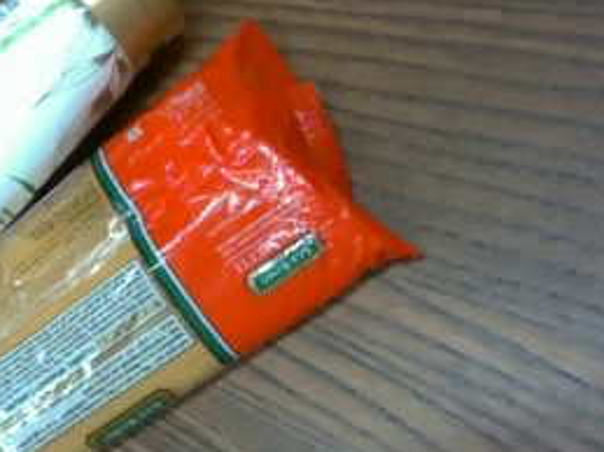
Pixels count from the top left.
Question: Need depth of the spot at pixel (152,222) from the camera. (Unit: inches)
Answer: 9.2 inches

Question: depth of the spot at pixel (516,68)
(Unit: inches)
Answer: 10.2 inches

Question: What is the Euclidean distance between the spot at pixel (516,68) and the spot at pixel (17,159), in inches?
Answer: 6.4 inches

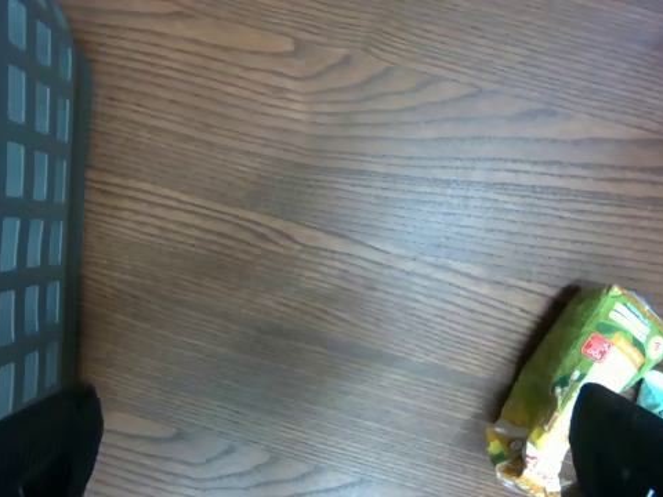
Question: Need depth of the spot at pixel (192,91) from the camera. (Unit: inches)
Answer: 12.3 inches

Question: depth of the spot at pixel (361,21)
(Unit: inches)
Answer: 12.2 inches

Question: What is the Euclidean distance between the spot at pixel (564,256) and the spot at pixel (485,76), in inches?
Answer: 5.3 inches

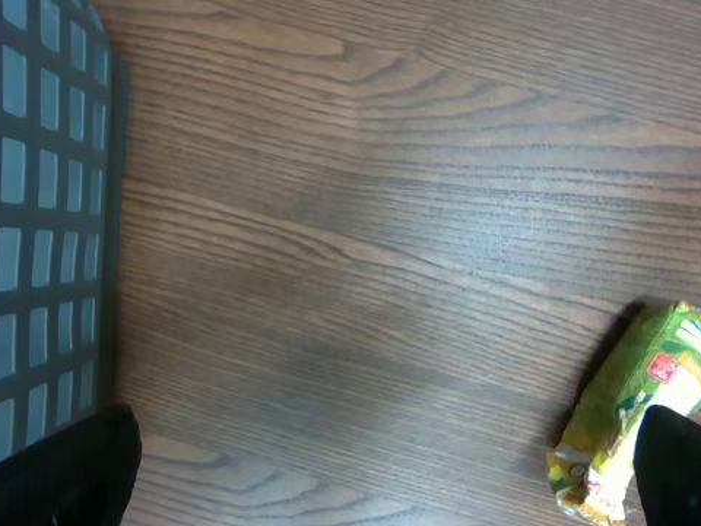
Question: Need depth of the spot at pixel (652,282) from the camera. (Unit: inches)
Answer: 11.7 inches

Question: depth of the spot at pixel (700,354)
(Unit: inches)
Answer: 9.9 inches

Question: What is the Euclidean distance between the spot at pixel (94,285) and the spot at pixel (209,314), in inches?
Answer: 2.8 inches

